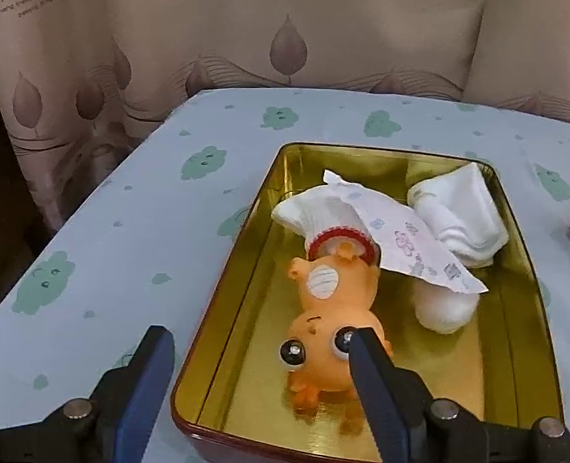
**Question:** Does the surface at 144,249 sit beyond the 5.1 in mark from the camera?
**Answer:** Yes

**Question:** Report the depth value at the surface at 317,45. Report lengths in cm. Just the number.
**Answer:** 46.9

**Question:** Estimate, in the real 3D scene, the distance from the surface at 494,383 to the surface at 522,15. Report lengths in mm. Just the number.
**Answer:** 429

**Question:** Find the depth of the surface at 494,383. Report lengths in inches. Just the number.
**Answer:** 7.4

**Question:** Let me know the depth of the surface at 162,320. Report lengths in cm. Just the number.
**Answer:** 23.4

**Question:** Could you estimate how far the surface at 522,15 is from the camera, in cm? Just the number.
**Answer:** 35.5

